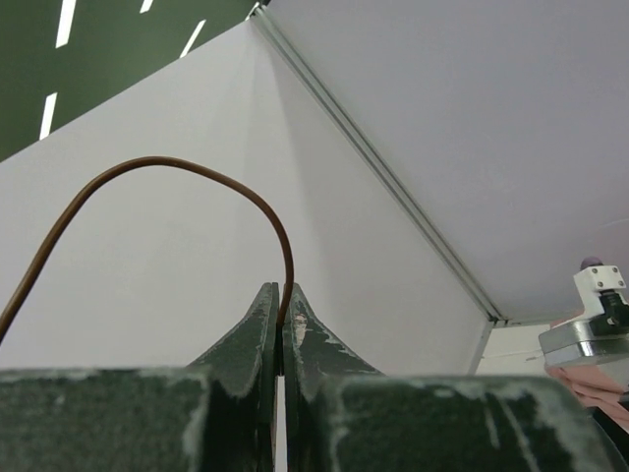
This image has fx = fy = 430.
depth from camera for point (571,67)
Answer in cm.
Approximately 71.6 centimeters.
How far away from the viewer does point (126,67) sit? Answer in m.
It's about 3.098 meters away.
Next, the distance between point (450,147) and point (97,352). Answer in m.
I get 0.768 meters.
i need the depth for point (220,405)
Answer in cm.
3.8 centimeters, roughly.
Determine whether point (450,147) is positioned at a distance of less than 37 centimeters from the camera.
No
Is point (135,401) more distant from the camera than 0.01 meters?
Yes
